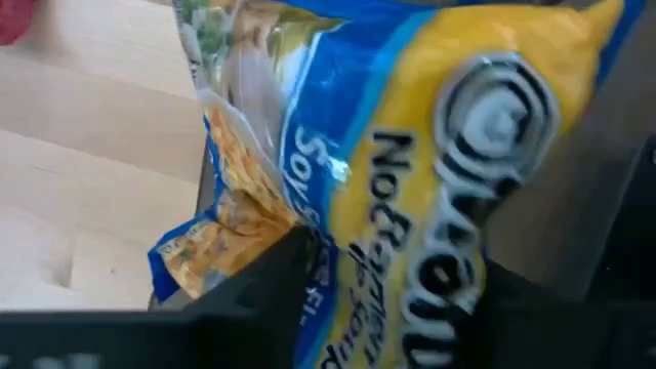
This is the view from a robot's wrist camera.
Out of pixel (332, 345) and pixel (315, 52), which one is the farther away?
pixel (332, 345)
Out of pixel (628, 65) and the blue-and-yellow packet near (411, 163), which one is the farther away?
pixel (628, 65)
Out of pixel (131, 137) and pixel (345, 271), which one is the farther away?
pixel (131, 137)
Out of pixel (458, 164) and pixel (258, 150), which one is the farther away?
pixel (258, 150)
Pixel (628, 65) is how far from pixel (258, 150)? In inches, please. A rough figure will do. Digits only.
7
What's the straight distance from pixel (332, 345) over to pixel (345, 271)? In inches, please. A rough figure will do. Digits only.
1
